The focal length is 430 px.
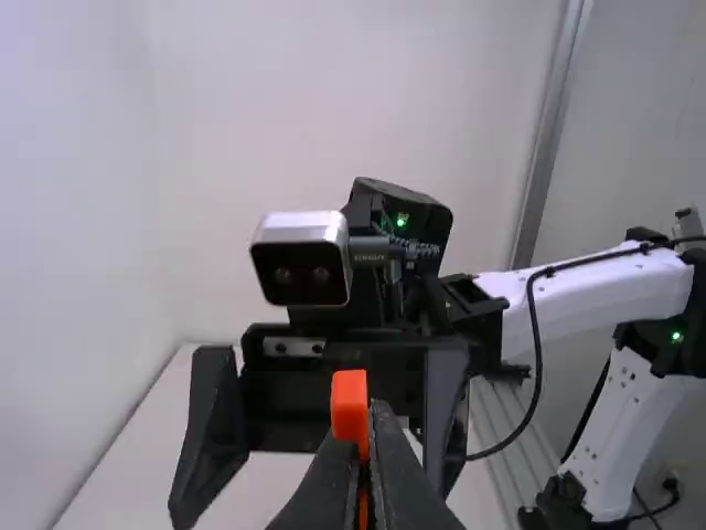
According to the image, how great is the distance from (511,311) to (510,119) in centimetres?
66.5

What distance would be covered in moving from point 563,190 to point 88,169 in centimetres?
89.5

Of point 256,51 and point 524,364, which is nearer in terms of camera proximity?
point 256,51

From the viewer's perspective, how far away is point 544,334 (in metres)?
0.35

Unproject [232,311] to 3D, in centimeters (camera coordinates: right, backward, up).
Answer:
(-31.6, -104.3, -10.3)

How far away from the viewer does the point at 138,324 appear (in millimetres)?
862

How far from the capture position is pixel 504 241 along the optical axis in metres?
0.97

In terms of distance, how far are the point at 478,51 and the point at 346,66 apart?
9.97 inches

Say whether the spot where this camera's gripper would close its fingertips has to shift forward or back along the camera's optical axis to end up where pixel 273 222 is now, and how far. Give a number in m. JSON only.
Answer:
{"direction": "forward", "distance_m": 0.095}

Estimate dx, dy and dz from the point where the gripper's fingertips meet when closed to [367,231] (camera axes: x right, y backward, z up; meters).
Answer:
(0.002, -0.100, 0.052)

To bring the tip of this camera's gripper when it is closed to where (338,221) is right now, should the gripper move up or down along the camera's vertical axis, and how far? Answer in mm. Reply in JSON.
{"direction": "up", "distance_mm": 55}

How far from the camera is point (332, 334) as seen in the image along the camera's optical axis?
0.735 feet

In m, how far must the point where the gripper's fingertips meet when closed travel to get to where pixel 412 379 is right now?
0.12

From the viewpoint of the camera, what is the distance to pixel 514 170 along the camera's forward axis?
2.980 feet

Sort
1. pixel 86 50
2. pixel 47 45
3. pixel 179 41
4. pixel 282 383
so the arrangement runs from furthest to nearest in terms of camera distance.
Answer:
pixel 179 41
pixel 86 50
pixel 47 45
pixel 282 383

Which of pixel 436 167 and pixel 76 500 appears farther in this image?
pixel 436 167

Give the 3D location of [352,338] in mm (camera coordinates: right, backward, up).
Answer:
(-5, -216, -35)

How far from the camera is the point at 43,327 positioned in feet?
1.94

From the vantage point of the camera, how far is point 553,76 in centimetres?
80.8

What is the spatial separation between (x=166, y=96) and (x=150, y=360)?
1.801 ft

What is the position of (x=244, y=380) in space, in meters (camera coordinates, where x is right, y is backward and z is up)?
(-0.064, -0.233, -0.060)

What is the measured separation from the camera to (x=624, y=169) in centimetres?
89.8

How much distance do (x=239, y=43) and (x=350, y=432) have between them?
0.91 m

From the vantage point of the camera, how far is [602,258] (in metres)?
0.38

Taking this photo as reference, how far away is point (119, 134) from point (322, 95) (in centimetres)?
37.9

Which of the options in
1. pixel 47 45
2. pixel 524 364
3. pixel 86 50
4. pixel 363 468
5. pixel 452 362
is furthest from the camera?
pixel 524 364
